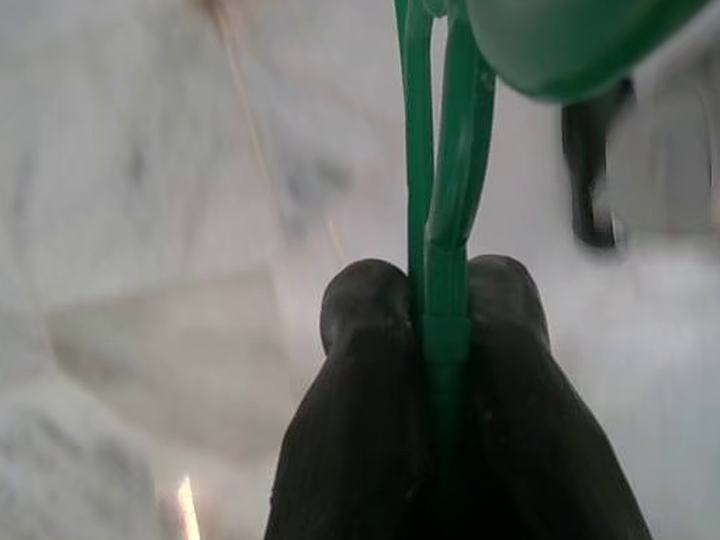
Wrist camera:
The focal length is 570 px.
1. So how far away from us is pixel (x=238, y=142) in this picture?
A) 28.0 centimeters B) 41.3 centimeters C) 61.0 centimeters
C) 61.0 centimeters
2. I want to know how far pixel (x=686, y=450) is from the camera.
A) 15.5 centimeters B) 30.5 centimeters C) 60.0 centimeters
C) 60.0 centimeters
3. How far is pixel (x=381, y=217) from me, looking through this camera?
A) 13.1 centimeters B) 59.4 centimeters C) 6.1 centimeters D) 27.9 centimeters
B) 59.4 centimeters
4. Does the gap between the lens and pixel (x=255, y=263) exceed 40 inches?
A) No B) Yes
A) No
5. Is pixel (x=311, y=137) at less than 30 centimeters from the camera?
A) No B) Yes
A) No
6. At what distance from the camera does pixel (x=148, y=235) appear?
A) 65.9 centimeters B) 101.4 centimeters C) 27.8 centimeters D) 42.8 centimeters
A) 65.9 centimeters
